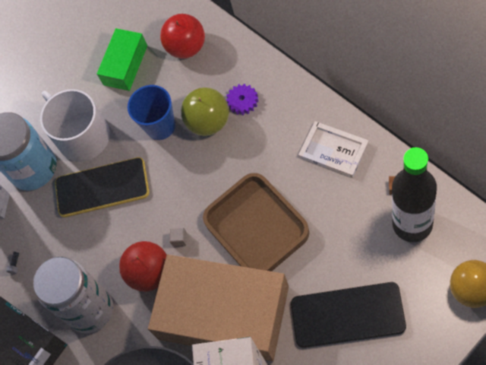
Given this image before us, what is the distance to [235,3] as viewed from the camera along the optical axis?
227.1cm

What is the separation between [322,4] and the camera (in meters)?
1.898

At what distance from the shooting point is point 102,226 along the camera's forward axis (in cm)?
143.8

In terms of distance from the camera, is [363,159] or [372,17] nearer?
[363,159]

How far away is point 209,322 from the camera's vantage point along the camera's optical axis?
128.4 centimetres

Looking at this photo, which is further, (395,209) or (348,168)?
(348,168)

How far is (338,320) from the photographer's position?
1313 millimetres

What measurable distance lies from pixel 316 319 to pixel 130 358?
0.272 m

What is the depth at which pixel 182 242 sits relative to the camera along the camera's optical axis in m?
1.388

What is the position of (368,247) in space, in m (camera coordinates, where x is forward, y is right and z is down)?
(1.358, 0.186, 0.096)

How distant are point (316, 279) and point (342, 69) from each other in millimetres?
846

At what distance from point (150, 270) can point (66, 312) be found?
138mm

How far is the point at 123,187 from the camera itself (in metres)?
1.450

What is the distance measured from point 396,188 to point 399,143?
0.205 m

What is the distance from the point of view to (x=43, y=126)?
4.700 feet

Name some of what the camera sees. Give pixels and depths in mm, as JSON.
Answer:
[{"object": "gear", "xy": [244, 103], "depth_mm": 1471}, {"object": "mug", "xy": [72, 121], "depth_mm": 1517}]

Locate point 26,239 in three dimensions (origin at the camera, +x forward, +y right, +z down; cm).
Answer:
(144.9, -34.2, 9.1)

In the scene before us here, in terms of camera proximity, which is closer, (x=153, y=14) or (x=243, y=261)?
(x=243, y=261)
